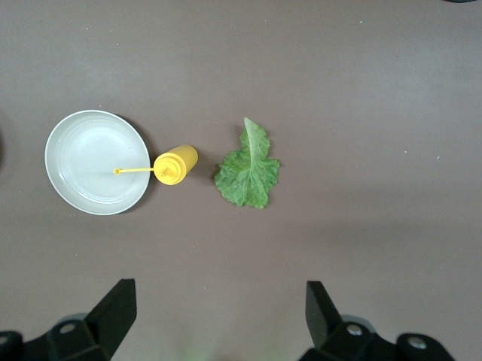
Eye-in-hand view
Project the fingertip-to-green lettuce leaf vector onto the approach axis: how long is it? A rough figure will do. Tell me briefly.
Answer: 391 mm from the fingertips.
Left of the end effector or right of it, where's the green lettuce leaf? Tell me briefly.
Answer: Right, that's it.
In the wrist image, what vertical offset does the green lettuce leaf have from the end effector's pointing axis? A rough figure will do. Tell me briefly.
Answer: A correction of 18 mm up.
